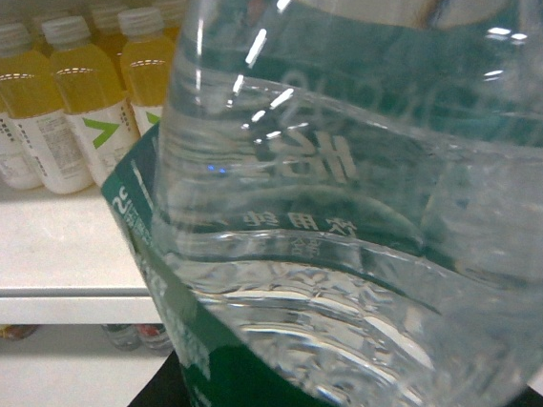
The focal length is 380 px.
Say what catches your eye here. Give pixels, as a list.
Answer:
- clear ribbed water bottle (363, 225)

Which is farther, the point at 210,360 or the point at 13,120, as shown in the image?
the point at 13,120

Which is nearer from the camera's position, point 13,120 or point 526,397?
point 526,397

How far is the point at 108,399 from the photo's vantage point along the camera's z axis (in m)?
0.558

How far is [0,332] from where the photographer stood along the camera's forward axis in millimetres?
644

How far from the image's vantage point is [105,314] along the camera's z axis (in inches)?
13.02

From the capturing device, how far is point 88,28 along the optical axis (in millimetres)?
374

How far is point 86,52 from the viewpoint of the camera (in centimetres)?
37.1

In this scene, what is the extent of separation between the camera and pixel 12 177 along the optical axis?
1.509ft

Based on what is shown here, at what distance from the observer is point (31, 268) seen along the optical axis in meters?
0.358

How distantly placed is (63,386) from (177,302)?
654mm

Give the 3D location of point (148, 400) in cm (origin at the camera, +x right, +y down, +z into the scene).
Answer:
(-2.3, 3.7, 7.2)

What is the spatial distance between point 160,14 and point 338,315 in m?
0.358

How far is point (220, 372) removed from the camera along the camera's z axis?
0.061 metres

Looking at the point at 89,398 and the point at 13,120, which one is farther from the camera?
the point at 89,398

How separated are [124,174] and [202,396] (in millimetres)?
54

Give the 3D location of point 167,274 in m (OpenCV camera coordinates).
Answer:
(-0.019, 0.013, 0.070)

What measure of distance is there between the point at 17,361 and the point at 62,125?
17.86 inches
